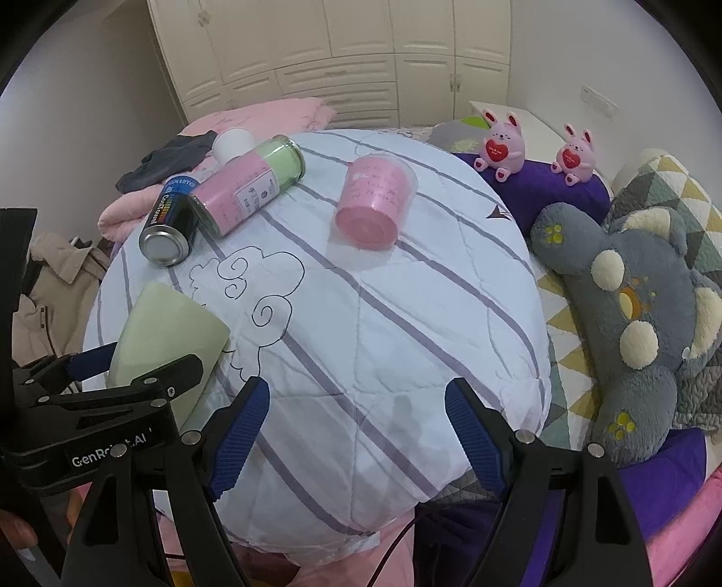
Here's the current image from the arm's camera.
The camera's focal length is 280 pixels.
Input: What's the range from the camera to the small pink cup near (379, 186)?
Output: Its depth is about 0.210 m.
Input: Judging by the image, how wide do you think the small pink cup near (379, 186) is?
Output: Close to 0.058 m.
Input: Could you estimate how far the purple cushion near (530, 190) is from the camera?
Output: Maybe 0.530 m.
